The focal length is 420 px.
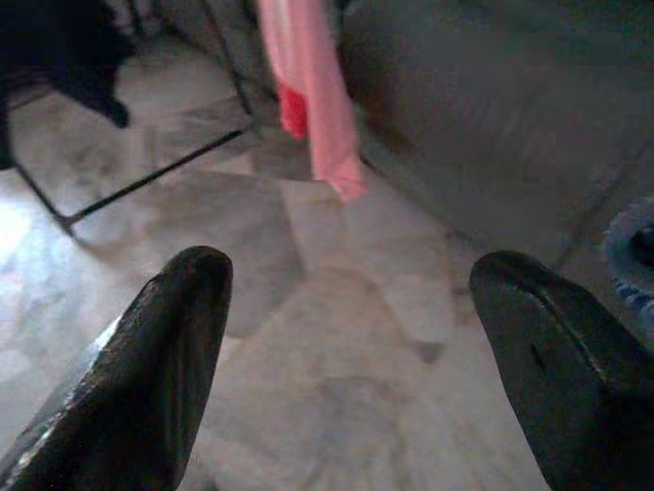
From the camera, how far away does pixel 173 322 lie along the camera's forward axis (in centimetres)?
6.5

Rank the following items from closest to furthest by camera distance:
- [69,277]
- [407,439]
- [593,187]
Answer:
1. [593,187]
2. [407,439]
3. [69,277]

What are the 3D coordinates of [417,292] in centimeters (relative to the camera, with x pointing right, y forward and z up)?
(18.0, 83.8, -9.7)

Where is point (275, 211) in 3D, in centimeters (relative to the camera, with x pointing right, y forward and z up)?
(-12.6, 96.6, 7.8)

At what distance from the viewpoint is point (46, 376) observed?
0.763m

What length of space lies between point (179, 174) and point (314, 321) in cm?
53.8

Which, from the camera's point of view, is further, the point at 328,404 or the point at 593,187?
the point at 328,404

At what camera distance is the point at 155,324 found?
0.208 ft

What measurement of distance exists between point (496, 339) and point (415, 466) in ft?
2.157

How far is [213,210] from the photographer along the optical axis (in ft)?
3.190

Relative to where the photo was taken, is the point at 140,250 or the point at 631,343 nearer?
the point at 631,343

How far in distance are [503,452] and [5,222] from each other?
1.170 meters

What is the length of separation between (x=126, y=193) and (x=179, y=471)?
1064mm

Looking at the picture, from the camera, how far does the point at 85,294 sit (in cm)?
85.7

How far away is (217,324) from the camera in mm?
89

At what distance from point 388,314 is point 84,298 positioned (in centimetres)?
63.0

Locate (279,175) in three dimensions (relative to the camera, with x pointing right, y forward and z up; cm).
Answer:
(-12.5, 103.4, 17.3)

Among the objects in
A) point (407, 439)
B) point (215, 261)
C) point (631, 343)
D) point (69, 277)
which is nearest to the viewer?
point (631, 343)

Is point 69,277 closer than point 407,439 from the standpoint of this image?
No

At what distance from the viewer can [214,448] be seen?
0.673m

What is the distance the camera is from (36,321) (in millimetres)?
827

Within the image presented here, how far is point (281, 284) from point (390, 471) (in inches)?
15.67

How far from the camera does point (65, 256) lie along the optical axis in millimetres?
912
